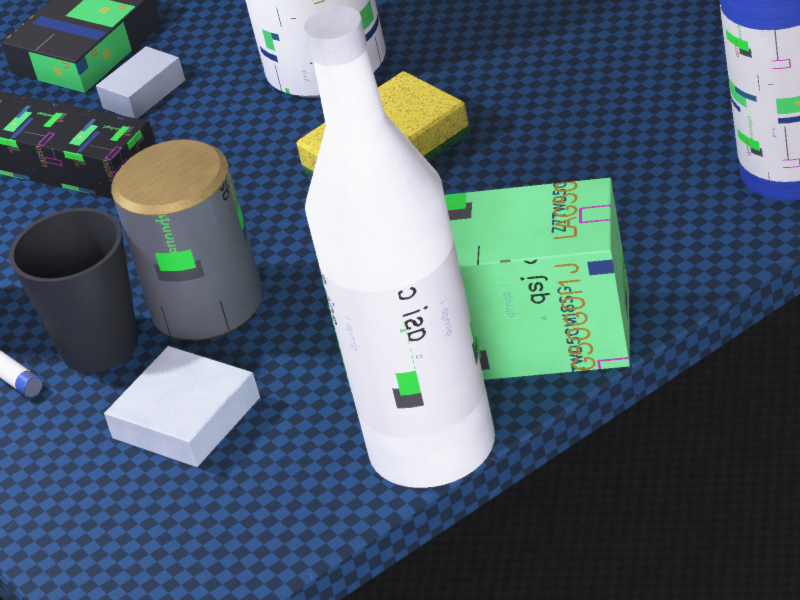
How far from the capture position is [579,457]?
2409mm

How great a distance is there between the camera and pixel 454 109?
171.3 cm

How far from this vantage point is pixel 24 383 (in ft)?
5.229

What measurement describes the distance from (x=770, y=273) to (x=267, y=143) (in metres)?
0.390

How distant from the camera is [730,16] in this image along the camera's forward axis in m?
1.548

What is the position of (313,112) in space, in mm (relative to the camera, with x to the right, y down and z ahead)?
(-61, -132, 1786)

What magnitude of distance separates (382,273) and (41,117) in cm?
48.5

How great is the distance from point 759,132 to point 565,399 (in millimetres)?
222

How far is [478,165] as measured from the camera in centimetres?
170.4

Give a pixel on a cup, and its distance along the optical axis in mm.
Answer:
(79, 286), 1554 mm

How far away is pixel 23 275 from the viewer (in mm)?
1559

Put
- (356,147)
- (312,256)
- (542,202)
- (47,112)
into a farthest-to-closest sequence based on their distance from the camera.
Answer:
(47,112) → (312,256) → (542,202) → (356,147)

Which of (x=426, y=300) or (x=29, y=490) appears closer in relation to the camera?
(x=426, y=300)

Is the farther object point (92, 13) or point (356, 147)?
point (92, 13)

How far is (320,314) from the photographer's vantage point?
161.4 centimetres

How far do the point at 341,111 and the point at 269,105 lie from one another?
47.5 centimetres

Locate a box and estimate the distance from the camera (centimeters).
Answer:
[78, 40], 185.9 centimeters

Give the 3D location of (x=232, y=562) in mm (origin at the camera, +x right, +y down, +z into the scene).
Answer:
(-96, 150, 1457)

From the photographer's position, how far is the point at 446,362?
4.672ft
